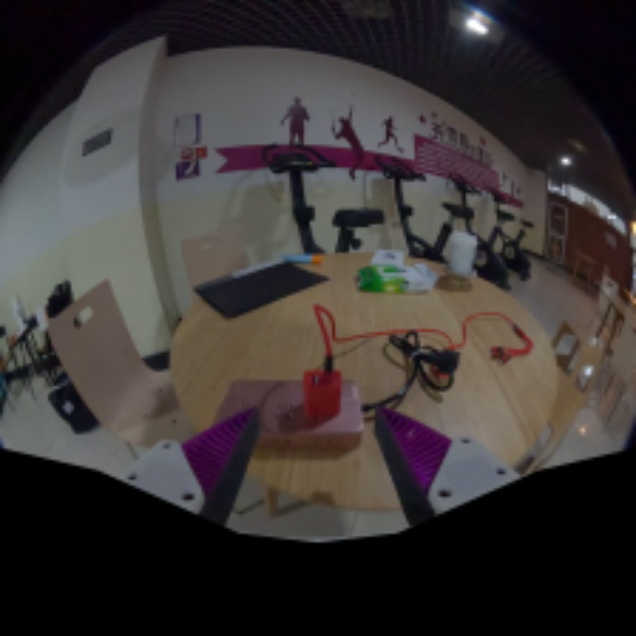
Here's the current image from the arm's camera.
Q: Measure how much further back point 293,259 is relative to point 214,447. Tell me briefly.
A: The camera's distance to point 293,259 is greater than its distance to point 214,447 by 74.6 centimetres.
Q: Which of the two, point 424,220 or point 344,450, is further from the camera? Tell me briefly.
A: Given point 424,220 and point 344,450, the farther one from the lens is point 424,220.
Q: How far away from the viewer does point 208,342 sit? Tell me briefly.
A: In this image, the depth of point 208,342 is roughly 43.3 centimetres.
